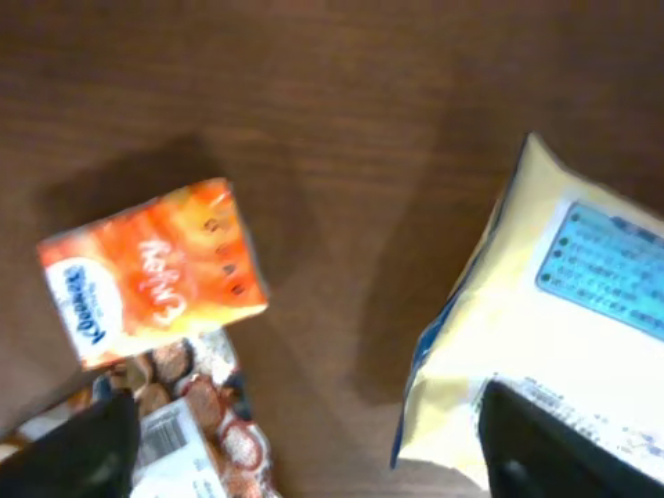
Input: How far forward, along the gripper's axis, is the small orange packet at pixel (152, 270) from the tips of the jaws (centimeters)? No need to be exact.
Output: 7 cm
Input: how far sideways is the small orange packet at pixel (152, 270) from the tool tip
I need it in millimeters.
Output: 57 mm to the left
